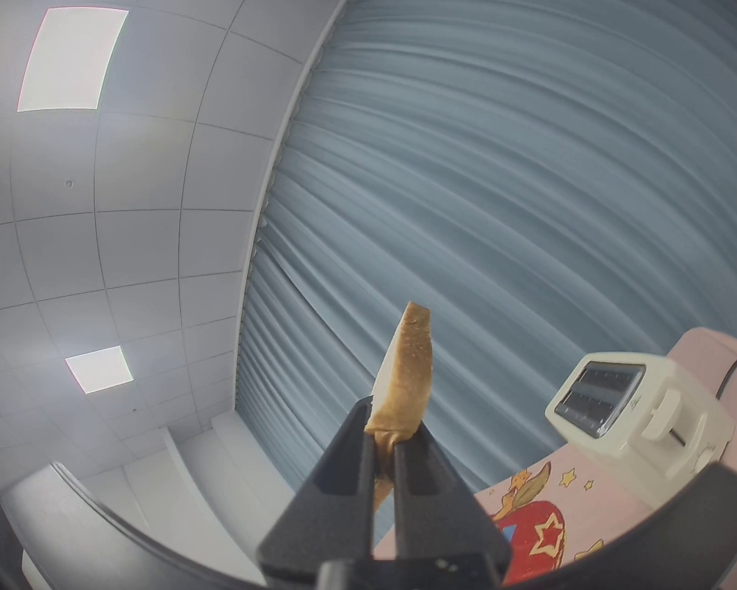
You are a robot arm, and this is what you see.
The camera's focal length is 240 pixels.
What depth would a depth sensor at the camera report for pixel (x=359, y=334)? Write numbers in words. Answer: one hundred thirty-eight centimetres
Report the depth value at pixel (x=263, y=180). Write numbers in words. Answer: one hundred seventy-three centimetres
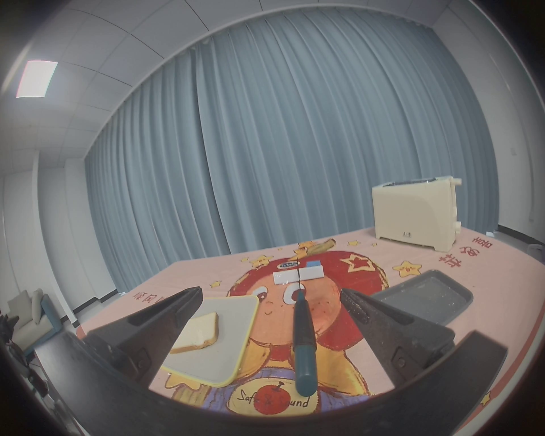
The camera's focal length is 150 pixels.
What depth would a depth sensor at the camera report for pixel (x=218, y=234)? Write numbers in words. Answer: one hundred thirteen centimetres
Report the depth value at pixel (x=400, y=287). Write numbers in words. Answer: eighteen centimetres
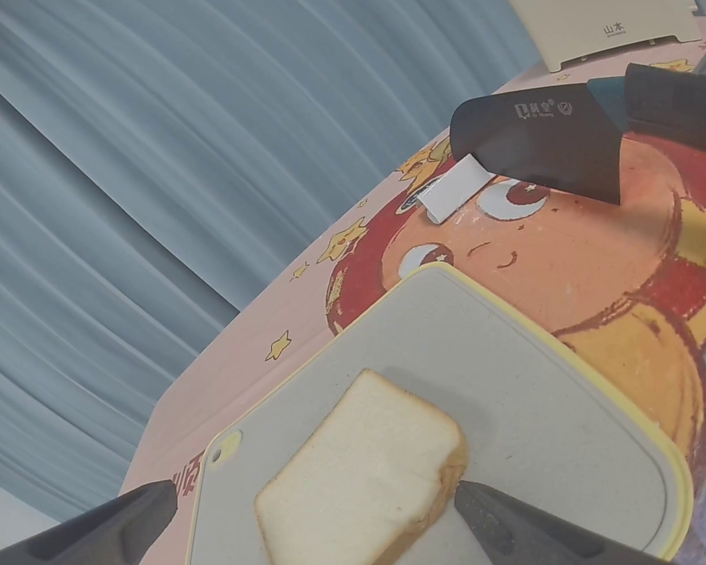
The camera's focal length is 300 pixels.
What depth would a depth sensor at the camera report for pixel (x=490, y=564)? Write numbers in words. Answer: six centimetres
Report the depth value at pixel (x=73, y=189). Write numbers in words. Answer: seventy-two centimetres
